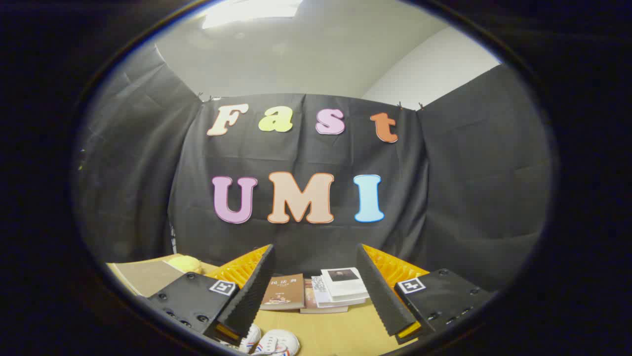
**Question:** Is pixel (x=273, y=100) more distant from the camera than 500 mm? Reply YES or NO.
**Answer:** YES.

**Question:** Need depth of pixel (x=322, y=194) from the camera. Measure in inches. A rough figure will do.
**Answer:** About 36 in from the camera.

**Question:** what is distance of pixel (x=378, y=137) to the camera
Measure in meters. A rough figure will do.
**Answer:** It's about 1.02 m away.

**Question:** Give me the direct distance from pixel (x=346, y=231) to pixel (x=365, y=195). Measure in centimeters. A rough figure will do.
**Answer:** It comes to 26 cm.

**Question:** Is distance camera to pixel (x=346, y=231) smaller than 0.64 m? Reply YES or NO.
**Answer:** NO.

